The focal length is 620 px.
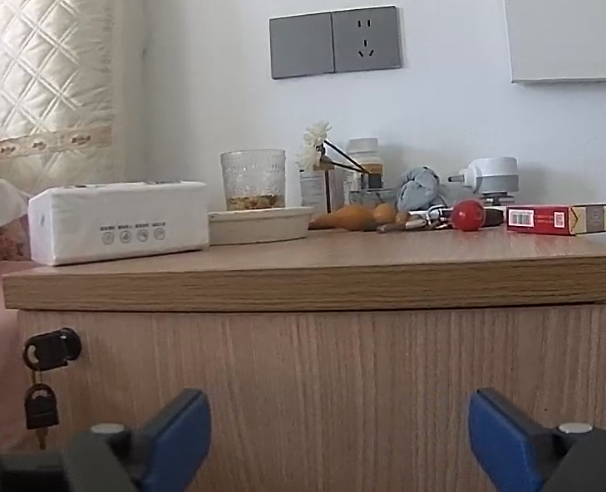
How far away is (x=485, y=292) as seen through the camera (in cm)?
32.1

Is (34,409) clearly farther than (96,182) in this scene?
No

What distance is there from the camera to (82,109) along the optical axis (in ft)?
2.457

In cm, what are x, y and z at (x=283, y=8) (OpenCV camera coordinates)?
(-3.0, -32.7, 81.0)

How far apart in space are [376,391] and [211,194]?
550 mm

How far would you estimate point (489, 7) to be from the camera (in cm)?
74.3

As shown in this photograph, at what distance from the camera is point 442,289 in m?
0.327

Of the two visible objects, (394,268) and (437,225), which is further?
(437,225)

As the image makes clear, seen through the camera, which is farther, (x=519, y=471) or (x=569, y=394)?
(x=569, y=394)

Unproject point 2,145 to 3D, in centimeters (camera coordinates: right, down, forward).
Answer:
(-40.8, -13.5, 75.9)

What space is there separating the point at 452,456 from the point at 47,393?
0.269 metres

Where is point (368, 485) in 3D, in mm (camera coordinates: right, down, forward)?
(39, 147, 358)

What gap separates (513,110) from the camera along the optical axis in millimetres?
750

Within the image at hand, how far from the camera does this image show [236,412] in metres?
0.377

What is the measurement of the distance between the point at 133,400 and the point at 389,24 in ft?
1.947

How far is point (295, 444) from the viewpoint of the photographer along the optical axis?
14.50 inches

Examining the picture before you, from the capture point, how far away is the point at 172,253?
1.643 ft

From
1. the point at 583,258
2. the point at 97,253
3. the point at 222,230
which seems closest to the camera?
the point at 583,258

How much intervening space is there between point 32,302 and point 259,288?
0.174 metres

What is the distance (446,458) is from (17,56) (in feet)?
2.430

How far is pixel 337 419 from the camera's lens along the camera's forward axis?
359 millimetres

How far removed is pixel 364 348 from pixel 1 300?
380mm

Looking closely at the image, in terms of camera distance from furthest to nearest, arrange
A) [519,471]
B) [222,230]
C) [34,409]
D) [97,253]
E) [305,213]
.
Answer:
[305,213]
[222,230]
[97,253]
[34,409]
[519,471]
